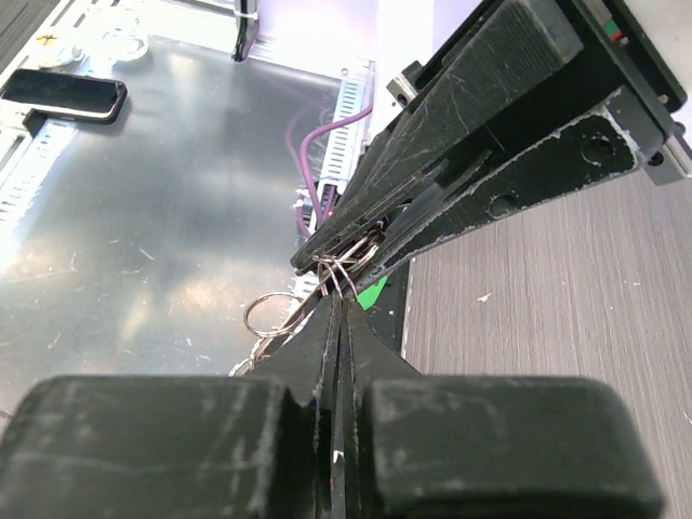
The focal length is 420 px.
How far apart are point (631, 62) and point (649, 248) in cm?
65.2

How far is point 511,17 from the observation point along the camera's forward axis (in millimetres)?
109

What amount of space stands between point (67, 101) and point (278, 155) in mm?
288

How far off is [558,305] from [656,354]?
0.470 feet

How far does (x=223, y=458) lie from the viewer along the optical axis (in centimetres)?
3.0

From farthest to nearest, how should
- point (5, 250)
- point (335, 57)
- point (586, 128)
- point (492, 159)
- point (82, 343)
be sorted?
1. point (335, 57)
2. point (5, 250)
3. point (82, 343)
4. point (492, 159)
5. point (586, 128)

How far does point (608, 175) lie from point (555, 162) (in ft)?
0.047

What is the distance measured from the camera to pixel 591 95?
119 millimetres

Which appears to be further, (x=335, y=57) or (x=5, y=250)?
(x=335, y=57)

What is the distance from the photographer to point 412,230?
153mm

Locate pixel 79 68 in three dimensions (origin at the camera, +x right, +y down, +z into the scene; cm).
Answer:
(-38.7, -27.5, 60.4)

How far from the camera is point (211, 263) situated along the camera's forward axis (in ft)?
1.660

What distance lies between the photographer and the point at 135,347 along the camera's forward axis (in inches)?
17.62

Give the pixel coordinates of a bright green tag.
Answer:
(373, 292)

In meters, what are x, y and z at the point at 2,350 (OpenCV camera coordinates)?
(-0.350, 0.093, 0.425)

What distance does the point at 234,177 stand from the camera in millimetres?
567

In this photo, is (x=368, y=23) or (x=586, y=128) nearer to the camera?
(x=586, y=128)

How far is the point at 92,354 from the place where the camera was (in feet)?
1.436
